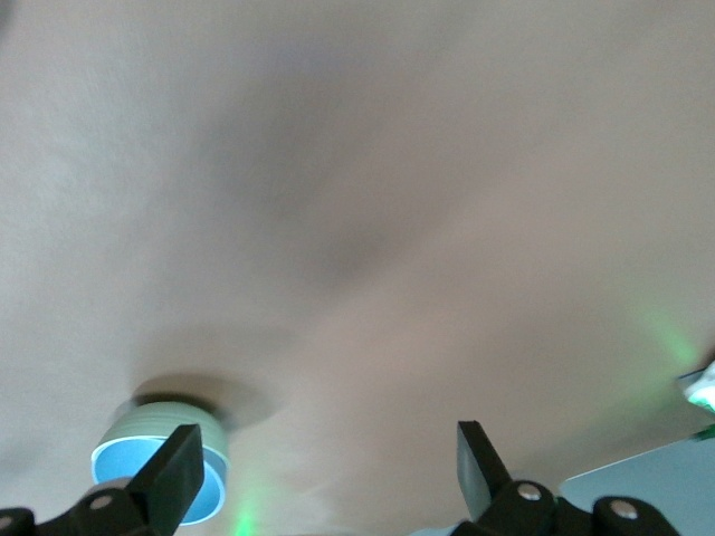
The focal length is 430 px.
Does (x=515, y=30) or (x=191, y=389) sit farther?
(x=191, y=389)

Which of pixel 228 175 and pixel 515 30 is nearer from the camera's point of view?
pixel 515 30

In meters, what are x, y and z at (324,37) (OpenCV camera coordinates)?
(-0.018, -0.119, 0.220)

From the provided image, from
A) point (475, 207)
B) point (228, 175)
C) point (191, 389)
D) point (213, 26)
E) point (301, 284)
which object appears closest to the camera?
point (213, 26)

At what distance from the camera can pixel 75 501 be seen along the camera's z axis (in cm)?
64.0

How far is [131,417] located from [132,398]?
3.5 centimetres

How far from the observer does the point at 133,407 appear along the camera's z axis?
469 millimetres

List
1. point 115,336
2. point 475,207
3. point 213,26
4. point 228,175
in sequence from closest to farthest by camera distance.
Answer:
point 213,26
point 228,175
point 475,207
point 115,336

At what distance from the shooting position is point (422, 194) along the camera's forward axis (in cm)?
29.2

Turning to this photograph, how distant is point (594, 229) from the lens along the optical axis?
319 mm

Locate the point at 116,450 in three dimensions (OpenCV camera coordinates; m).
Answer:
(-0.240, 0.178, 0.422)

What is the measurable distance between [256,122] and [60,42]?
0.333ft

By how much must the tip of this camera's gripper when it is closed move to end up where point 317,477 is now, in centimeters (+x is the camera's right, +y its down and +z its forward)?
(-5.1, 24.1, 45.9)

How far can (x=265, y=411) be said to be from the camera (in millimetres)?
488

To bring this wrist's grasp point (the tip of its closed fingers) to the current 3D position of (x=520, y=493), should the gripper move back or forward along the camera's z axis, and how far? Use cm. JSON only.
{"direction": "back", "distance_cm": 6.1}

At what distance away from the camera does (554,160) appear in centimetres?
27.7

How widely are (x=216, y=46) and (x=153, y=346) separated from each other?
282 millimetres

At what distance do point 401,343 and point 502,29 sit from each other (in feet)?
0.890

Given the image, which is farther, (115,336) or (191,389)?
(191,389)

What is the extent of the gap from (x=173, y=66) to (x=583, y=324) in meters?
0.387

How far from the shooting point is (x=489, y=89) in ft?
0.797

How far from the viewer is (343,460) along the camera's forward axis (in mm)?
588

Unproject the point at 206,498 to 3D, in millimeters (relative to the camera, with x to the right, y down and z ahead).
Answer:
(-168, 249, 467)

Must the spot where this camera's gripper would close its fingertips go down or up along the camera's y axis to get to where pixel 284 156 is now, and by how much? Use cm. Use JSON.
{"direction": "up", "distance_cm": 13.0}

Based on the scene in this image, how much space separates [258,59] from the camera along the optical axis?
0.226 meters

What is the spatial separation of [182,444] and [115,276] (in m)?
0.246

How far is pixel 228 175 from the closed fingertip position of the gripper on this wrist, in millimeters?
179
